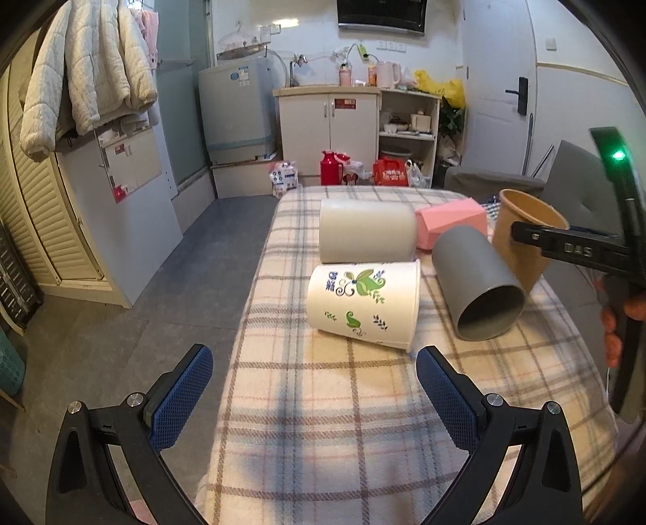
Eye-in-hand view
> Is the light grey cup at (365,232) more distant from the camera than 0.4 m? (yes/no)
no
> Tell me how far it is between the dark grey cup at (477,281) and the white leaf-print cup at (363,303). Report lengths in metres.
0.10 m
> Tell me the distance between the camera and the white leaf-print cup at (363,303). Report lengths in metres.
0.17 m
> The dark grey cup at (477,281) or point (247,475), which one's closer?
point (247,475)
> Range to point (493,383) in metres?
0.16 m
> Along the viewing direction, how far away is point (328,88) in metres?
1.36 m
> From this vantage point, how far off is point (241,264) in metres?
1.16 m
